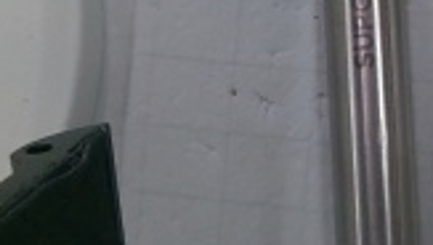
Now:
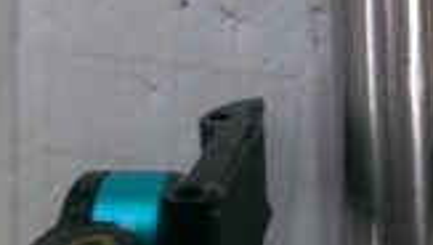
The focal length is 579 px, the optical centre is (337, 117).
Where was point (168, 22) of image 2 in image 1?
[223, 105]
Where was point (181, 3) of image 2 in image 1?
[232, 92]
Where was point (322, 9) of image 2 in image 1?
[324, 94]
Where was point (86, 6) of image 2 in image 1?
[171, 95]
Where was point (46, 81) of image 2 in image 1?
[142, 144]
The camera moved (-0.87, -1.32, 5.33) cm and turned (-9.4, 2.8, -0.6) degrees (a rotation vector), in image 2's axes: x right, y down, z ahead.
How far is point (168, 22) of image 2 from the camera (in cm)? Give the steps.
In image 1: (223, 105)
Lens distortion: small
Corrected for the turn = (223, 105) rotated by (9.4, -2.8, 0.6) degrees = (192, 7)
Disparity in x = 192 - 168 = 24 px
Pixels from centre = 192 - 337 = -145 px
Depth = (focal length × move right - pixels from centre × move ahead) / disparity = (579 × (-0.87) - (-145) × 5.33) / 24 = (-503.73 - (-772.85)) / 24 = 269.12 / 24 = 11.2 cm
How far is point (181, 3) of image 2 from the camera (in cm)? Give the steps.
In image 1: (232, 92)
Lens distortion: small
Corrected for the turn = (232, 92) rotated by (9.4, -2.8, 0.6) degrees = (201, -7)
Disparity in x = 201 - 181 = 20 px
Pixels from centre = 201 - 337 = -136 px
Depth = (focal length × move right - pixels from centre × move ahead) / disparity = (579 × (-0.87) - (-136) × 5.33) / 20 = (-503.73 - (-724.88)) / 20 = 221.15 / 20 = 11.1 cm
